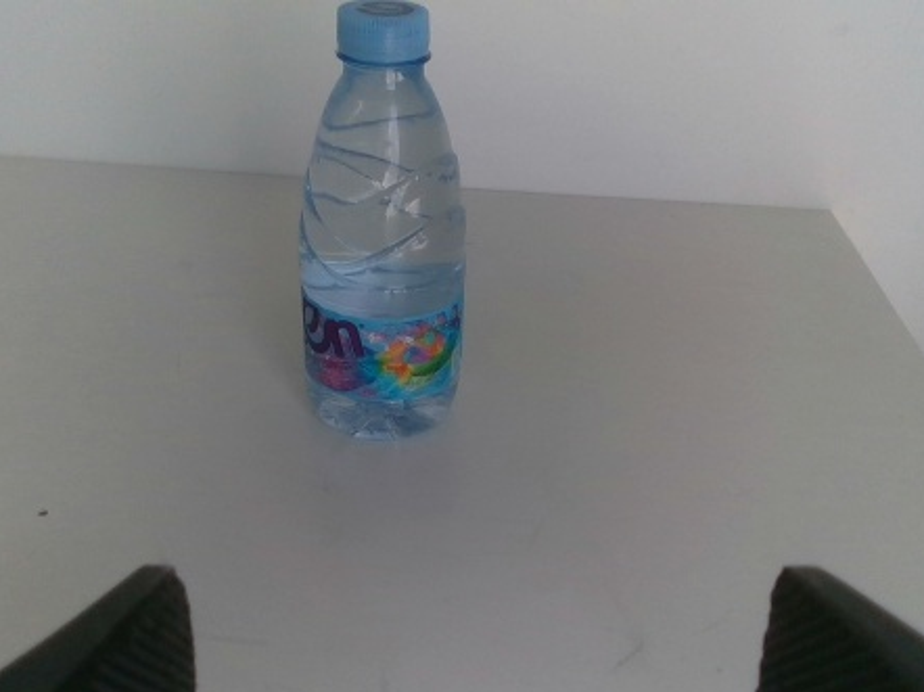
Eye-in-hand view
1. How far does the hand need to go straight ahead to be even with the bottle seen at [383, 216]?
About 23.7 centimeters
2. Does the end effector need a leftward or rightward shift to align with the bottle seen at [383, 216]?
Left
